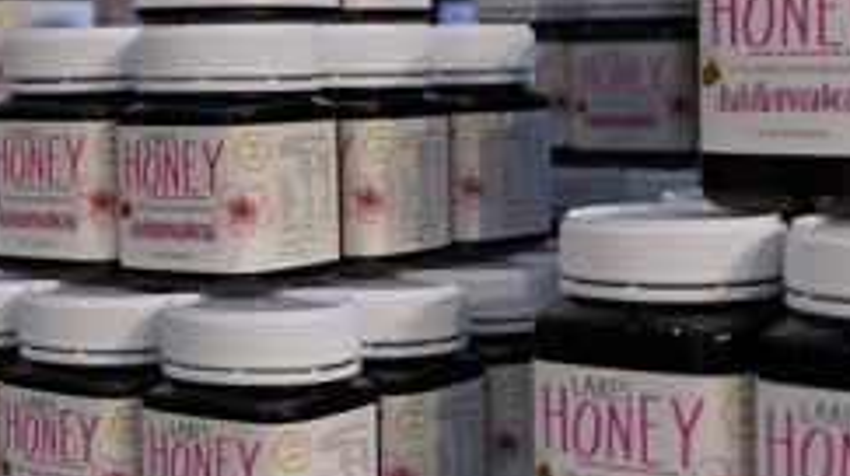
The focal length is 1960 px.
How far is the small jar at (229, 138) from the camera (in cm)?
98.0
